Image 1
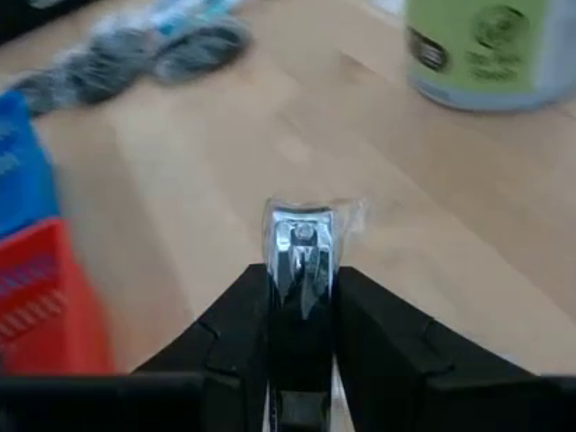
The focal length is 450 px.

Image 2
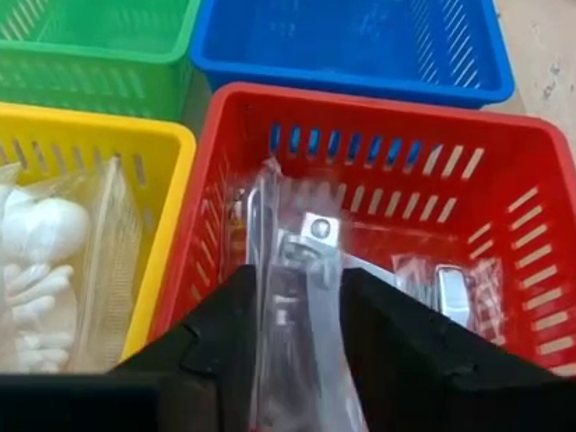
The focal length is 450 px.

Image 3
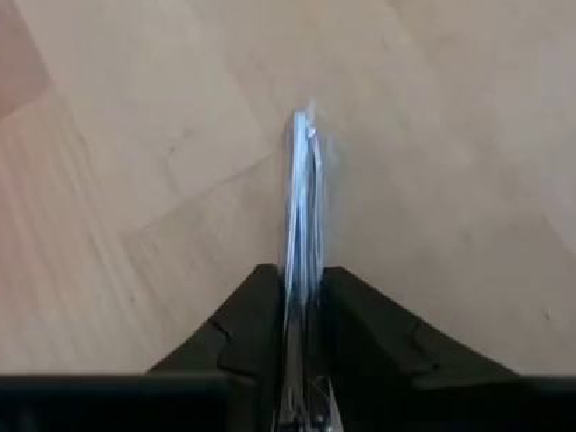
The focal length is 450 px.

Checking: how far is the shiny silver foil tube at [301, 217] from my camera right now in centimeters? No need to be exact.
Approximately 10 cm.
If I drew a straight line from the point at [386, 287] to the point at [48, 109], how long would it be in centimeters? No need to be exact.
Approximately 9 cm.
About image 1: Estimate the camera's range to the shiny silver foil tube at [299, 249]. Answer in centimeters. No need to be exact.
Approximately 10 cm.
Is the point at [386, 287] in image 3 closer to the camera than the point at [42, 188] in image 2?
Yes.
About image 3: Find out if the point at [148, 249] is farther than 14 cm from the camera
No.
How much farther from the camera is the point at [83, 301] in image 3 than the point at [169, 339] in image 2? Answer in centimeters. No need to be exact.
4 cm.
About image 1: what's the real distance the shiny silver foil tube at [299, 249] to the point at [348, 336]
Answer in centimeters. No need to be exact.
Approximately 2 cm.
